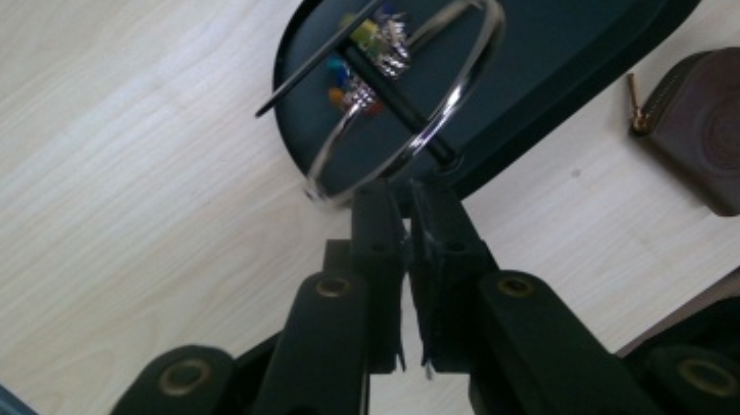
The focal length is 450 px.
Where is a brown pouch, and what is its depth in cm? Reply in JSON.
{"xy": [710, 123], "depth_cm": 28.7}
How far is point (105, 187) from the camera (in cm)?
27.7
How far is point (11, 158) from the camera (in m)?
0.266
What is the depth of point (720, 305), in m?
0.421
